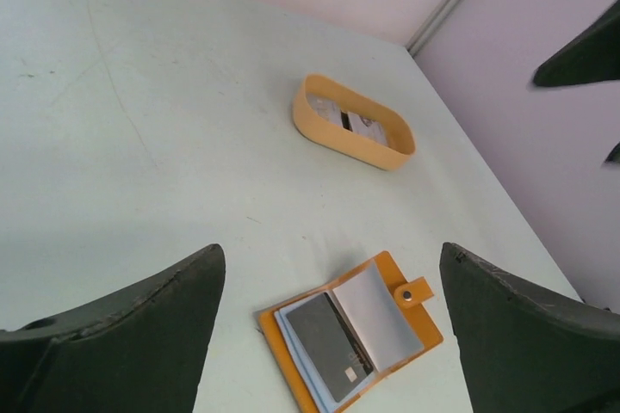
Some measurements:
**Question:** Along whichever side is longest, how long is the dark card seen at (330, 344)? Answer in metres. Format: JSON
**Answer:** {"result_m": 0.084}

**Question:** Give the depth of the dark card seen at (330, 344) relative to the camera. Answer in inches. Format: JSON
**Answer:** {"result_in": 13.1}

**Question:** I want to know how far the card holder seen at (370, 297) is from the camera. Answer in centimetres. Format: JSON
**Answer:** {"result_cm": 36.3}

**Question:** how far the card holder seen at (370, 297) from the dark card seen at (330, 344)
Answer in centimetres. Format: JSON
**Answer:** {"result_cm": 6.1}

